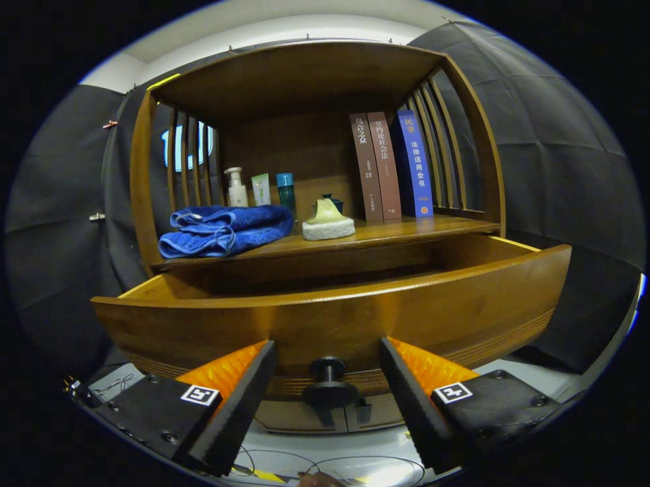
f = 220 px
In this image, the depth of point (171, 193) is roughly 34.7 cm.
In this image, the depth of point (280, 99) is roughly 45.5 cm.
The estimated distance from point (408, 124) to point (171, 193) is 50.5 cm.
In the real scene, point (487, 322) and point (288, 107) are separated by 68.7 cm, point to point.
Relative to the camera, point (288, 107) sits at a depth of 51.3 cm.
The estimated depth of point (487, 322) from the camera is 13.5 cm.
